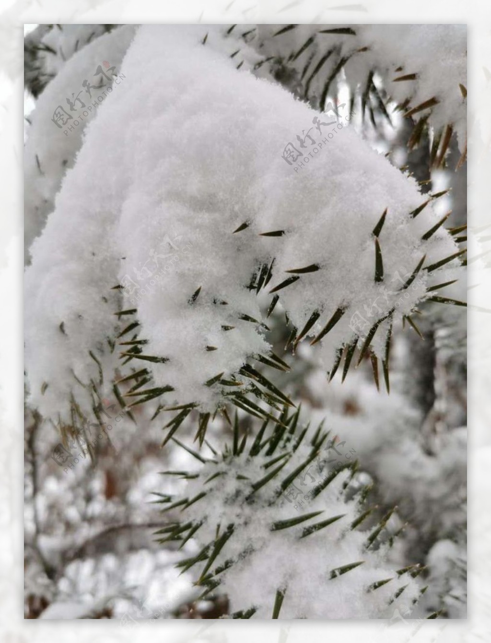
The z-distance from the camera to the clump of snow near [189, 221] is 435 mm.
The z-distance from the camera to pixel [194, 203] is 439 mm.
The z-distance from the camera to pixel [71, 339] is 505 mm.
